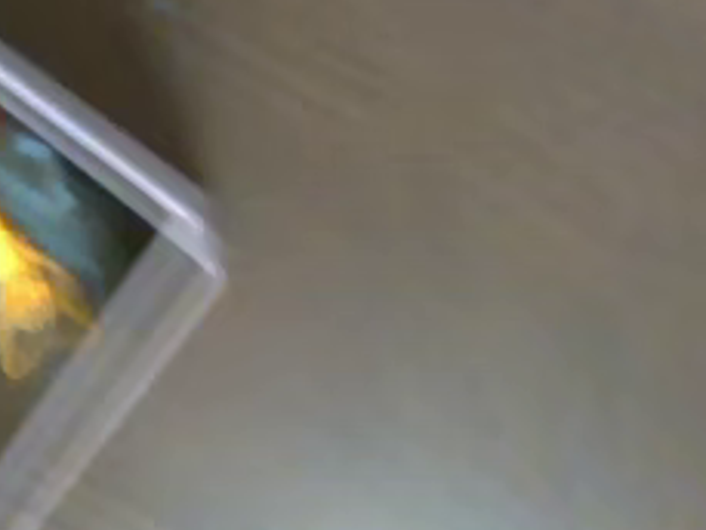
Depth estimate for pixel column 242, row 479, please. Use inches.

It's roughly 12.7 inches from the lens.

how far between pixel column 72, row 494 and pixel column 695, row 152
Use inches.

My estimate is 9.0 inches.

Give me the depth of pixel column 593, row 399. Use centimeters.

33.4 centimeters, roughly.

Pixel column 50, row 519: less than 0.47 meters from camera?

Yes.

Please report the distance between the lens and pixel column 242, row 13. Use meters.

0.311 meters or so.

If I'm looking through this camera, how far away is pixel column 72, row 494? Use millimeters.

Its depth is about 315 millimeters.

